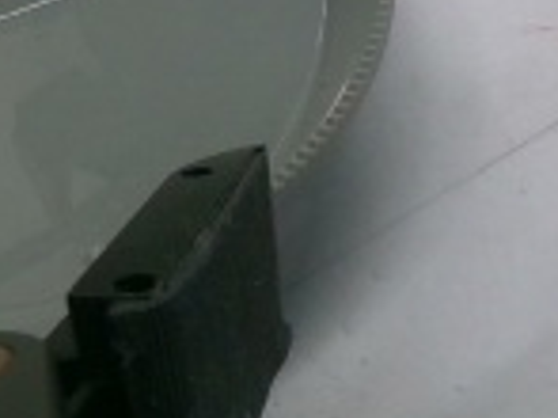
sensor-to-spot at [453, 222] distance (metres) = 0.169
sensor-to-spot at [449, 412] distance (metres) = 0.146
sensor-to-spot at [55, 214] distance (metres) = 0.188
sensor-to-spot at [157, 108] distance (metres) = 0.199
